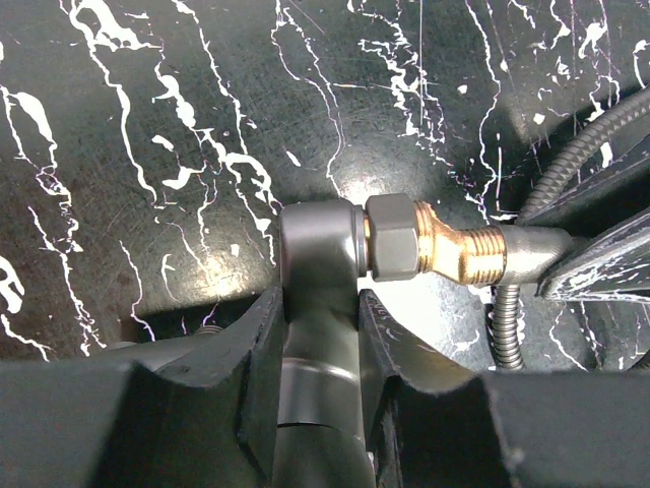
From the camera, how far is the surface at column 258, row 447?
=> 0.075 m
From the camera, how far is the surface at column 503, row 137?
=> 0.226 m
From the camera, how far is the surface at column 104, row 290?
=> 0.216 m
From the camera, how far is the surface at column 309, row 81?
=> 0.212 m
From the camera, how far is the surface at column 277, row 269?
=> 0.224 m
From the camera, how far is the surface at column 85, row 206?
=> 0.209 m
